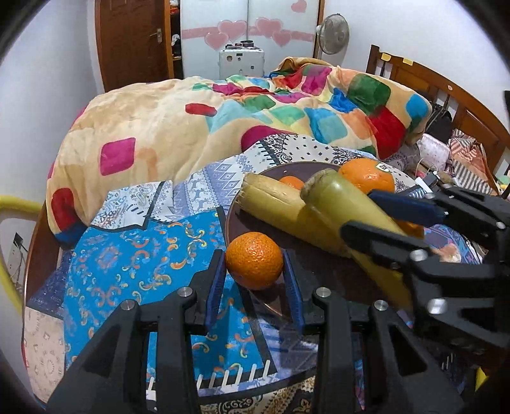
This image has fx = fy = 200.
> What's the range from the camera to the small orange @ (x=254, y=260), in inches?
about 4 inches
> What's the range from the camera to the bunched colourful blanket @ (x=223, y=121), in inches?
about 14 inches
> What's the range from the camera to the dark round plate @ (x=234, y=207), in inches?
about 7 inches
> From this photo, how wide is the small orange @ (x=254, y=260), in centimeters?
about 4 centimeters
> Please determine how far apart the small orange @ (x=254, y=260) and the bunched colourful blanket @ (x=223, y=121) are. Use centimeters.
about 32 centimeters
